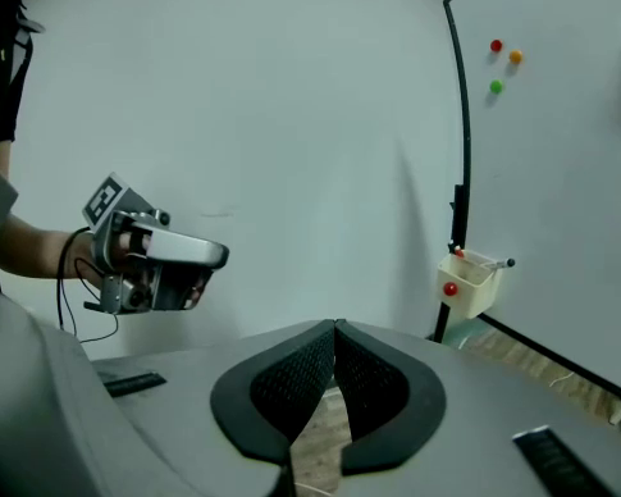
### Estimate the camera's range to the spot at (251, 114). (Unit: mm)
~583 millimeters

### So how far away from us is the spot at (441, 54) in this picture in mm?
~625 millimeters

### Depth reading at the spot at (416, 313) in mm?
~1059 millimeters

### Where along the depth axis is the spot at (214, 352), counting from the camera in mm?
~74 millimeters

